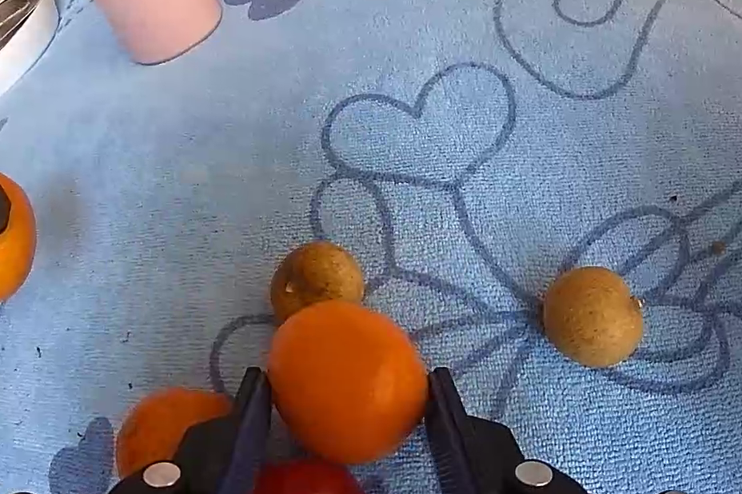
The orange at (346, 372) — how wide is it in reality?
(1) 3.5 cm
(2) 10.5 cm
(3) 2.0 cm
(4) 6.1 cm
(1) 3.5 cm

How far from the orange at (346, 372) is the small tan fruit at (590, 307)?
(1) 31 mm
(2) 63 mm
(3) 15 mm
(2) 63 mm

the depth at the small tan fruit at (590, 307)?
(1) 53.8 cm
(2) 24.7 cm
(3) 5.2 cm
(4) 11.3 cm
(4) 11.3 cm

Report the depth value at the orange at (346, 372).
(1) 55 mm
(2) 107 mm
(2) 107 mm

